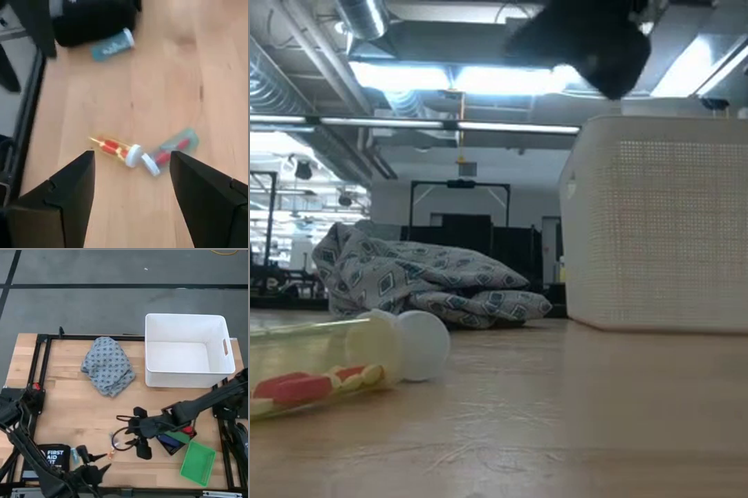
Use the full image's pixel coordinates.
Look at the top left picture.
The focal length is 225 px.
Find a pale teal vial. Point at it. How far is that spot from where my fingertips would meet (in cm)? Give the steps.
Where the fingertips would meet: pixel (136, 161), depth ≈ 10.9 cm
Pale teal vial: pixel (112, 47), depth ≈ 33.3 cm
Ahead = object depth - fingertip depth = 33.3 - 10.9 = 22.4 cm
Right of the fingertips ≈ -1.4 cm
Down from the fingertips ≈ -13.2 cm
Straight-line distance = sqrt(ahead^2 + right^2 + down^2) = sqrt(22.4^2 + (-1.4)^2 + (-13.2)^2) = 26.0 cm
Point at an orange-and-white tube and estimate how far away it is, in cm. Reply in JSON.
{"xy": [112, 147], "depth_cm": 27.6}
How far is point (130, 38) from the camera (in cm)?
32.3
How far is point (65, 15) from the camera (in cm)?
31.6
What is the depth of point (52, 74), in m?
0.358
